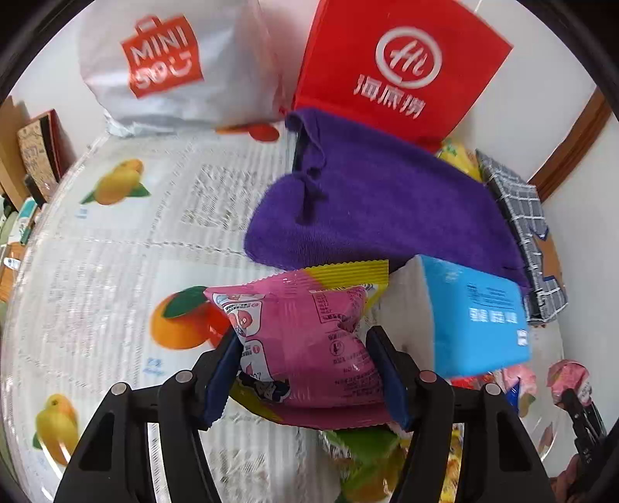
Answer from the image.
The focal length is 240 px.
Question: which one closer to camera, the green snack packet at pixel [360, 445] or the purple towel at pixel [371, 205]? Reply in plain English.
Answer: Comparing the green snack packet at pixel [360, 445] with the purple towel at pixel [371, 205], the nearer to the camera is the green snack packet.

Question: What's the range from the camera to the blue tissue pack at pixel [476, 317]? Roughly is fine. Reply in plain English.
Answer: The blue tissue pack at pixel [476, 317] is at a depth of 13 centimetres.

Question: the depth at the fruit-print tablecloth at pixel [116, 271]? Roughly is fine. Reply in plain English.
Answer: Relative to the camera, the fruit-print tablecloth at pixel [116, 271] sits at a depth of 14 centimetres.

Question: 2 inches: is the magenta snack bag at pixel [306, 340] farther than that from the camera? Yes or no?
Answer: Yes

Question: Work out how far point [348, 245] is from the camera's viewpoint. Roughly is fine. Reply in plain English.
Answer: The depth of point [348, 245] is 16 centimetres.

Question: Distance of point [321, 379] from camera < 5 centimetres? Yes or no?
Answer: No

